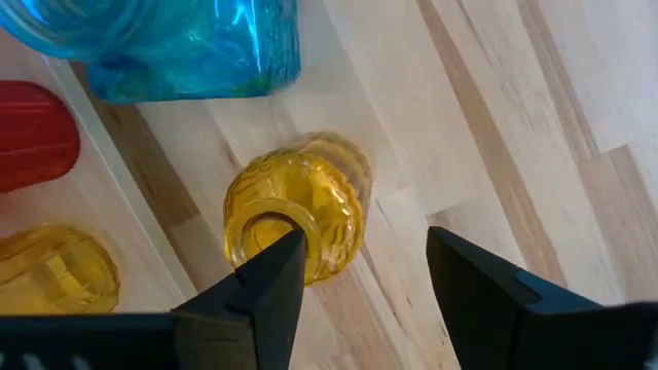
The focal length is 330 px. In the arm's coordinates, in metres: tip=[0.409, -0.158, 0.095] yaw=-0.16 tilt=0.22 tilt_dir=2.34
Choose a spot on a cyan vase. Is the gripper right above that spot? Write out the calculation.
Cyan vase: at (195, 46)
Where the gripper would land: (381, 180)
Offset right in the picture ≈ -0.048 m
Offset up in the picture ≈ 0.059 m
Picture right, in the arm's axes = (cos(yaw), sin(yaw)) = (cos(-0.16), sin(-0.16)) = (0.987, -0.159)
Picture up, in the arm's axes = (-sin(yaw), cos(yaw)) = (0.159, 0.987)
Move = offset right × picture right + offset up × picture up = -0.048 × (0.987, -0.159) + 0.059 × (0.159, 0.987) = (-0.038, 0.066) m
Goal = tip + move = (0.409, -0.158) + (-0.038, 0.066) = (0.371, -0.092) m
Distance to move = √((-0.038)² + 0.066²) = 0.076 m
Lined up (within 0.02 m)? 0.076 ≥ 0.02, so no
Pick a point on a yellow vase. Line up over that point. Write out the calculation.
Yellow vase: at (307, 210)
Where the gripper would land: (381, 180)
Offset right in the picture ≈ -0.023 m
Offset up in the picture ≈ 0.005 m, after correcting for the viewing angle (in raw pixels, the point is below the landing spot)
Picture right, in the arm's axes = (cos(yaw), sin(yaw)) = (cos(-0.16), sin(-0.16)) = (0.987, -0.159)
Picture up, in the arm's axes = (-sin(yaw), cos(yaw)) = (0.159, 0.987)
Move = offset right × picture right + offset up × picture up = -0.023 × (0.987, -0.159) + 0.005 × (0.159, 0.987) = (-0.022, 0.009) m
Goal = tip + move = (0.409, -0.158) + (-0.022, 0.009) = (0.387, -0.149) m
Distance to move = √((-0.022)² + 0.009²) = 0.024 m
Already lined up (within 0.02 m)? 0.024 ≥ 0.02, so no
